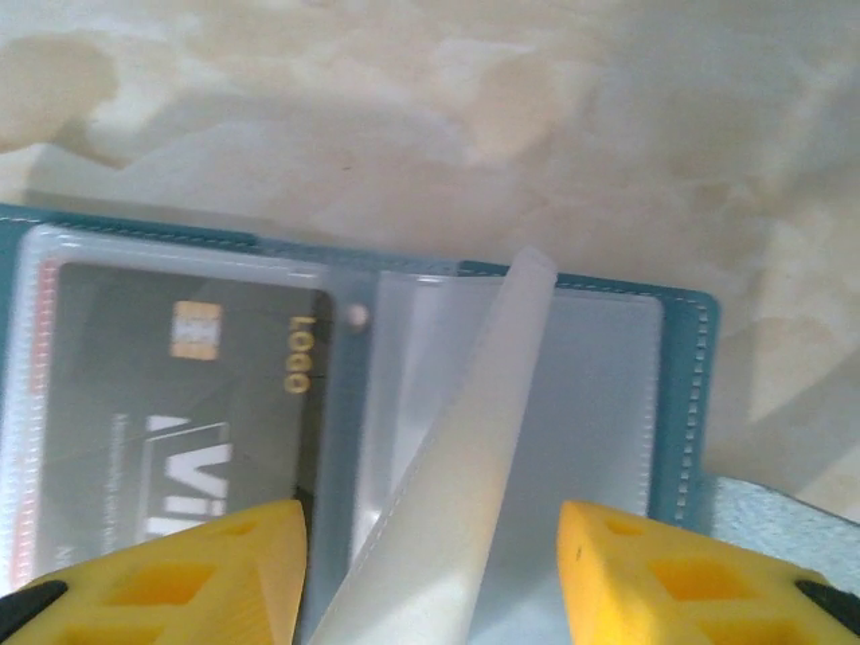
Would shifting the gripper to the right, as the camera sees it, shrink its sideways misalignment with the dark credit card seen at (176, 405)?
no
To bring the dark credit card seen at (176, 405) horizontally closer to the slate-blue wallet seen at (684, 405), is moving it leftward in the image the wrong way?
yes
